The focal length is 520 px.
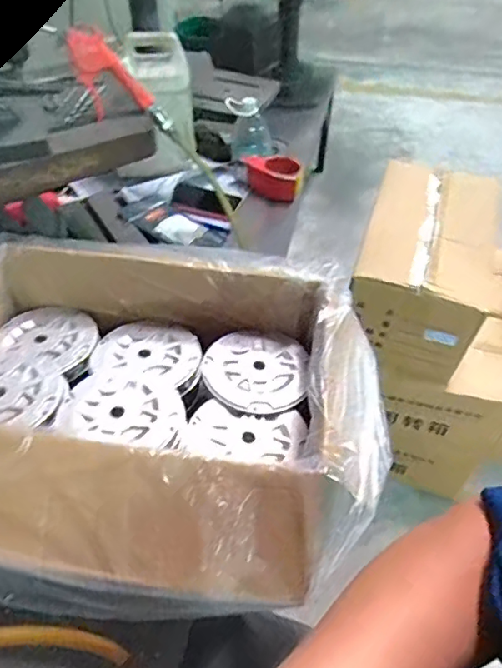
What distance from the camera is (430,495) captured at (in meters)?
1.313

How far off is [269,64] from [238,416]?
1689mm

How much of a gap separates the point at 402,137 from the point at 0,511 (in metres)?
2.463

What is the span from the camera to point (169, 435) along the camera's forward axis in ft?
1.858

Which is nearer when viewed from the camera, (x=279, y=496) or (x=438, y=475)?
(x=279, y=496)

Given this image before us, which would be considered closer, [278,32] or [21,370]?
[21,370]

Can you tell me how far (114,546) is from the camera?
0.462 meters

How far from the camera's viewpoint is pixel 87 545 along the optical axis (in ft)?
1.521

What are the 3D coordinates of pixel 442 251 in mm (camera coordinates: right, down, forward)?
(396, -170, 1075)

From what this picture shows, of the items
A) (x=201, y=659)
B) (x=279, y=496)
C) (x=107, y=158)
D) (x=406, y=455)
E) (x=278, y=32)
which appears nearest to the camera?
(x=279, y=496)

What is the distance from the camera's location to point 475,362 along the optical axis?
117.0cm

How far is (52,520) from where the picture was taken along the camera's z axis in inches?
18.45

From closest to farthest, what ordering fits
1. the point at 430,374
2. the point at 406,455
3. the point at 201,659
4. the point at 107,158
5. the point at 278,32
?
the point at 201,659 < the point at 107,158 < the point at 430,374 < the point at 406,455 < the point at 278,32

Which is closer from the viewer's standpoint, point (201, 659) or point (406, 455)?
point (201, 659)

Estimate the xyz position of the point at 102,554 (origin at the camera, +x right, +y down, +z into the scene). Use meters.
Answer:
(-0.132, 0.196, 0.462)

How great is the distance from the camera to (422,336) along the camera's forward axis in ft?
3.304

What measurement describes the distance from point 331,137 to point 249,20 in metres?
0.696

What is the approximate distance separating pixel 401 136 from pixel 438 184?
1476 mm

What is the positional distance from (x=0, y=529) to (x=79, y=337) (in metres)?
0.260

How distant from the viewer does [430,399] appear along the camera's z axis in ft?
3.620

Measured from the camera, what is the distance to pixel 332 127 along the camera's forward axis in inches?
91.84

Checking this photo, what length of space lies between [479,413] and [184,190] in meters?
0.756

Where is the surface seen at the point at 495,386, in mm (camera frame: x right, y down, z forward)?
(552, 118, 1172)
